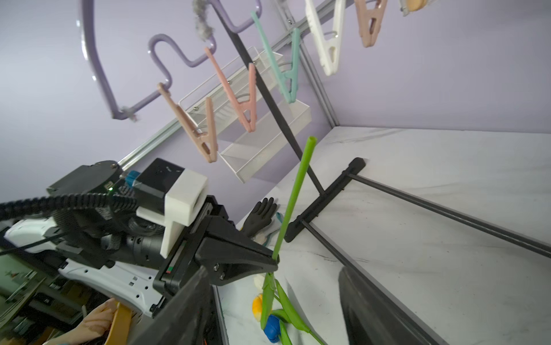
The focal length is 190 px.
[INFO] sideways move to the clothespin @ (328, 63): 54 mm to the right.
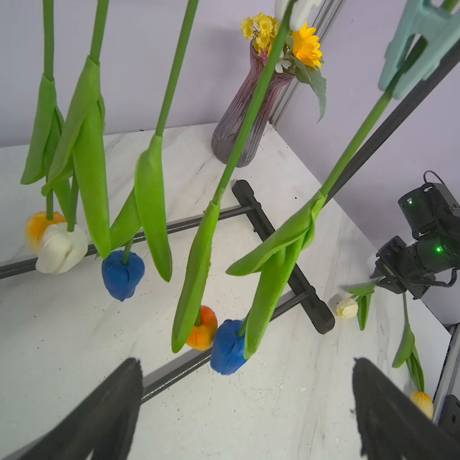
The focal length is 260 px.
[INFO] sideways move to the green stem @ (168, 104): 49 mm to the left.
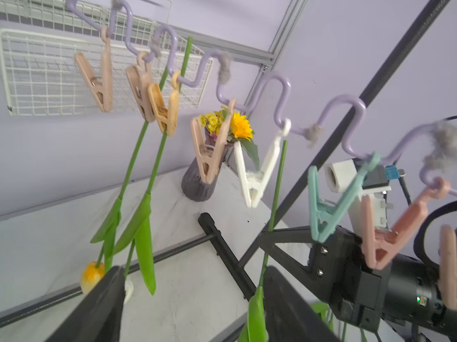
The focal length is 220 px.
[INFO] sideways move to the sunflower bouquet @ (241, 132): 105 mm to the right.
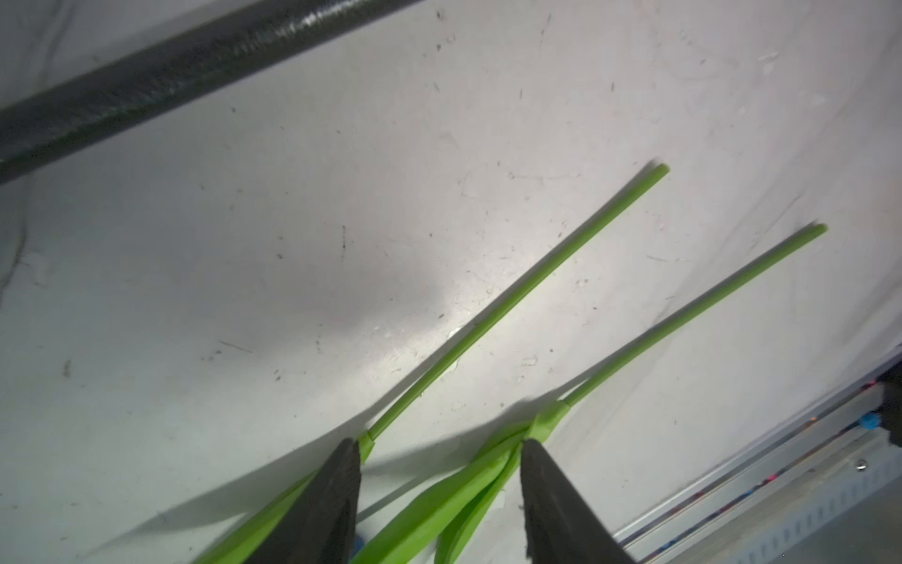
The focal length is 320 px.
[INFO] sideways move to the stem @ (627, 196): 80 mm to the right.
